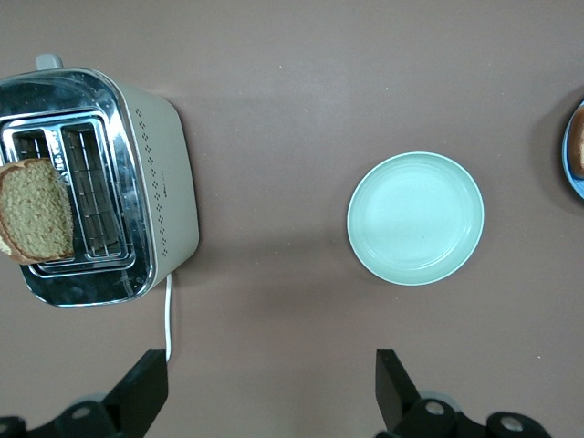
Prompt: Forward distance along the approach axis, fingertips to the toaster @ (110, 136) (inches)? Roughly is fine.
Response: About 8 in along the axis.

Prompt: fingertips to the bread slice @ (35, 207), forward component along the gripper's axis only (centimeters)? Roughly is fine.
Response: Estimated 20 cm.

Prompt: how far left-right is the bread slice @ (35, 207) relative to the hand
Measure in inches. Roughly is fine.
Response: About 10 in left, I think.

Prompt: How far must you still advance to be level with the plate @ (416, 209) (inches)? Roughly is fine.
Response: Something like 15 in.

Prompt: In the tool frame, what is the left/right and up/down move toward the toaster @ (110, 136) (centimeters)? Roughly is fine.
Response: Go 17 cm left and 13 cm up.

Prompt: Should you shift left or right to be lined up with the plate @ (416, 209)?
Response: Easy: right.

